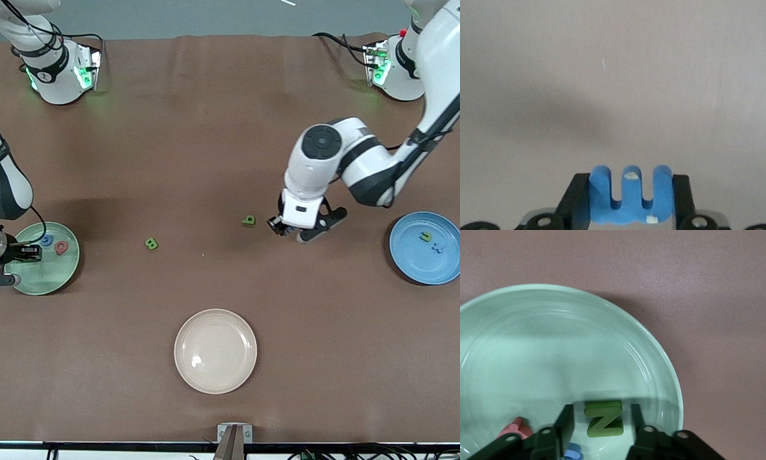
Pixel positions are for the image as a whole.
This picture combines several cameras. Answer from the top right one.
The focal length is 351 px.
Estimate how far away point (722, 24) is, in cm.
22.8
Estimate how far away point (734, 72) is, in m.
0.23
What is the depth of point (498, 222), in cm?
23.1
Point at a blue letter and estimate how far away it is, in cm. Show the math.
Position in the image: (630, 195)
Edges: (631, 166), (632, 223)
Size in pixels = sqrt((632 - 631)^2 + (223 - 166)^2) = 57 px
True size ≈ 2.4 cm
Depth = focal length * true size / size in pixels = 351 * 2.4 / 57 = 14.8 cm
